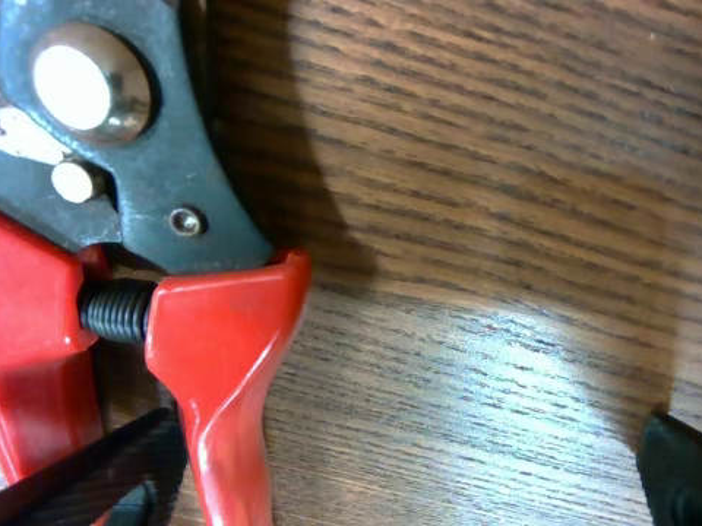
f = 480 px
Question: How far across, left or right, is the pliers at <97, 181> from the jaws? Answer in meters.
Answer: 0.041 m left, more or less.

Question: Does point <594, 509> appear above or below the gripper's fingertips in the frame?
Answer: Point <594, 509> appears below the gripper's fingertips in the frame.

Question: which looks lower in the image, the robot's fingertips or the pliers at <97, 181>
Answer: In the image, the robot's fingertips appear lower than the pliers at <97, 181>.

